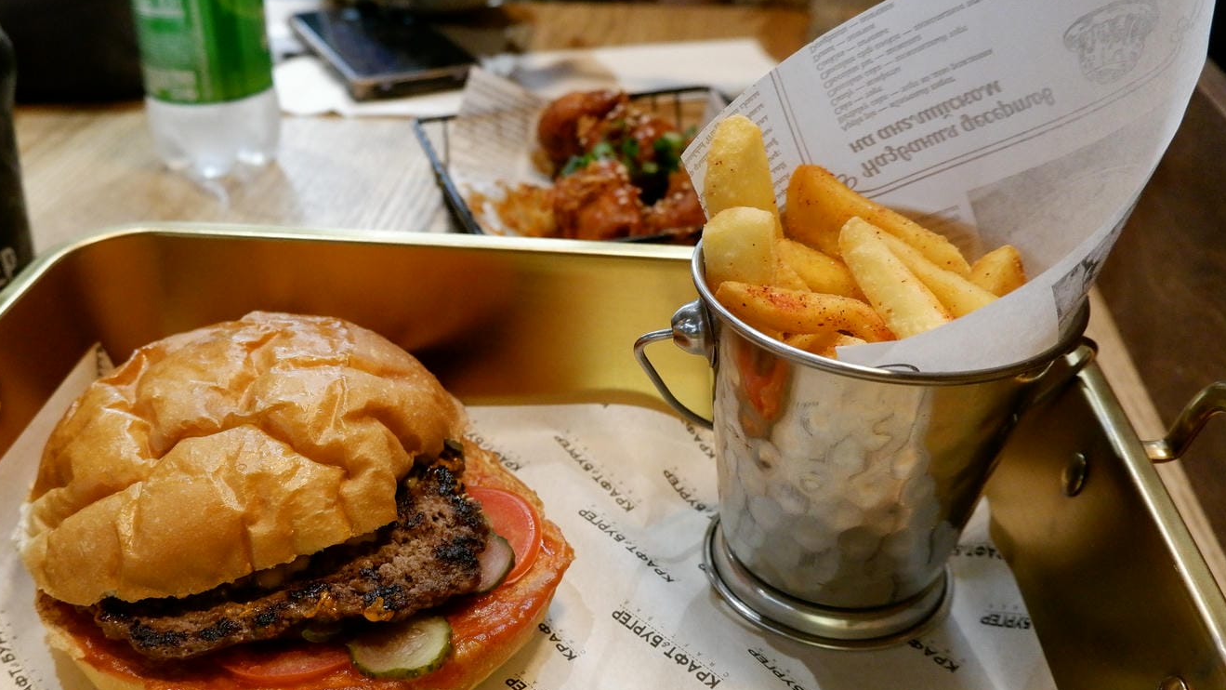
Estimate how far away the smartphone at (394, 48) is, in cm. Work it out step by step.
Edges: (311, 53), (472, 54)
True size across the line of sight ≈ 10.1 cm
Size in the image = √((472 − 311)² + (54 − 53)²) = 161 px
Focal length ≈ 1090 px
Depth = focal length × true size / size in the image = 1090 × 10.1 / 161 = 68.4 cm
